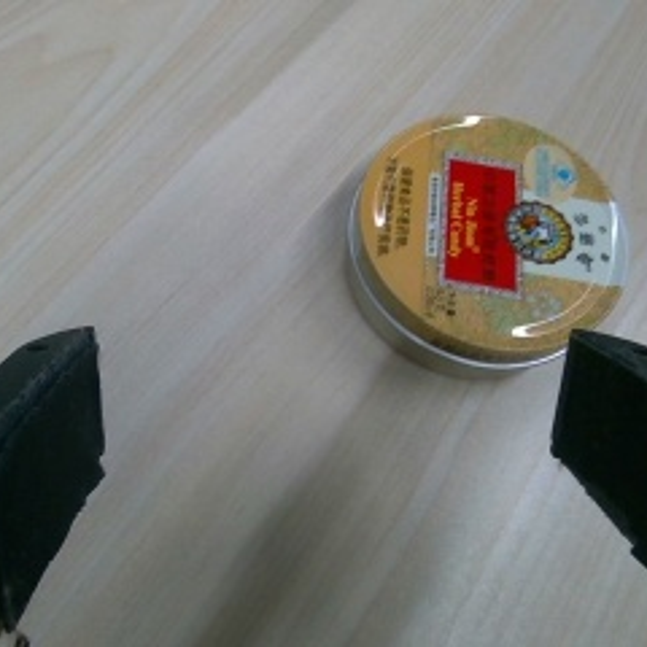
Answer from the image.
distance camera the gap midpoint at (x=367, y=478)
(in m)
0.146 m.
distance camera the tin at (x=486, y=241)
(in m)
0.146 m.
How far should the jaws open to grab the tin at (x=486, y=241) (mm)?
71 mm.
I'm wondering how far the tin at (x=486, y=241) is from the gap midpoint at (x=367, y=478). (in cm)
6.6 cm.
